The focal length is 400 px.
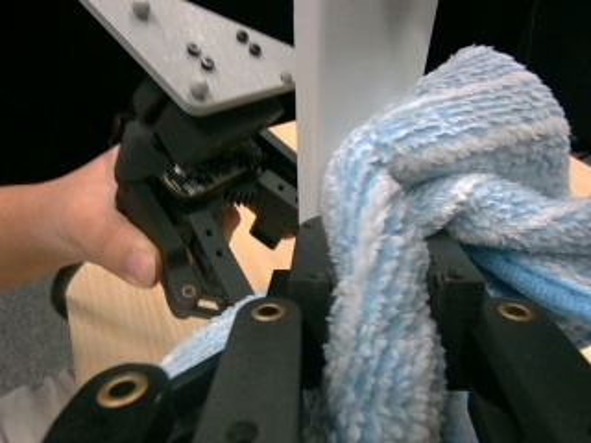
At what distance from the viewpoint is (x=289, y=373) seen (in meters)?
0.057

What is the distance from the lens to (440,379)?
0.071m

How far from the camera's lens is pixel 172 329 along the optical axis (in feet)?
1.125

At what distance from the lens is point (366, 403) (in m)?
0.067

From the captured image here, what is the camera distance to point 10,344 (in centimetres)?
115.0

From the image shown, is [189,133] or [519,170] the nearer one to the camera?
[519,170]

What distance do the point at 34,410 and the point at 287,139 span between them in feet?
1.321

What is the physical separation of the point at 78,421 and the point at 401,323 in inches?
2.01

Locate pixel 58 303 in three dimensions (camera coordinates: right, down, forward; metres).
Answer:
(-0.212, 0.074, 0.378)

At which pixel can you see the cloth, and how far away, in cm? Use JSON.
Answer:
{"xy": [457, 213], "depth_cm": 8.5}

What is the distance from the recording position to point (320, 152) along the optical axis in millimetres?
103

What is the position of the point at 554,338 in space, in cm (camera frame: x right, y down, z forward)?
(4.1, 1.9, 6.0)

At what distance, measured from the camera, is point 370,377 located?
6.8cm

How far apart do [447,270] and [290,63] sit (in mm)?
128

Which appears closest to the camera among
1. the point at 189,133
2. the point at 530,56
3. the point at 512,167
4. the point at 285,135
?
the point at 512,167

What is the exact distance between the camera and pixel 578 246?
78mm

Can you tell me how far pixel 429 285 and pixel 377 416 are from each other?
1.00 inches

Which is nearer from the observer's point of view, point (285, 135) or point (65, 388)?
point (65, 388)
